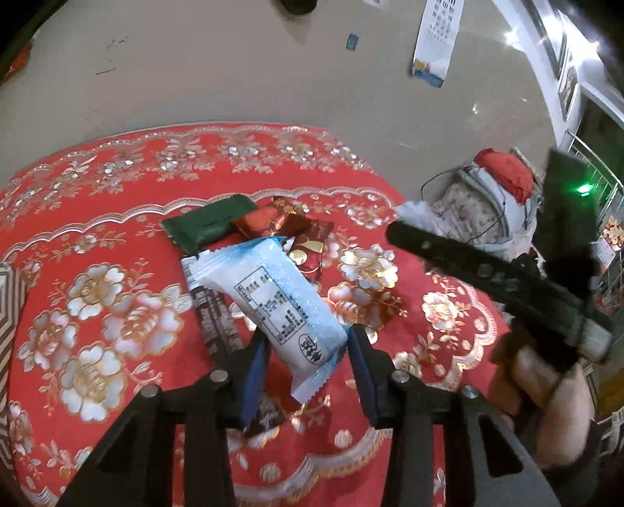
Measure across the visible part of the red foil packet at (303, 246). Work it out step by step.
True span ~ 2.7 cm
Opposite edges: (292, 244), (322, 252)
Span in the image = sqrt((322 - 292)**2 + (252 - 244)**2) = 31 px
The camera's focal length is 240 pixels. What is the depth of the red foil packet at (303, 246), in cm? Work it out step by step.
Depth = focal length * true span / span in the image = 240 * 2.7 / 31 = 20.9 cm
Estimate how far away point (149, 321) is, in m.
0.138
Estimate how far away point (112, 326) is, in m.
0.124
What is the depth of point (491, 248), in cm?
86.1
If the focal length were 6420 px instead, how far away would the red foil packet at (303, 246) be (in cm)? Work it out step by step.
Depth = focal length * true span / span in the image = 6420 * 2.7 / 31 = 559.2 cm
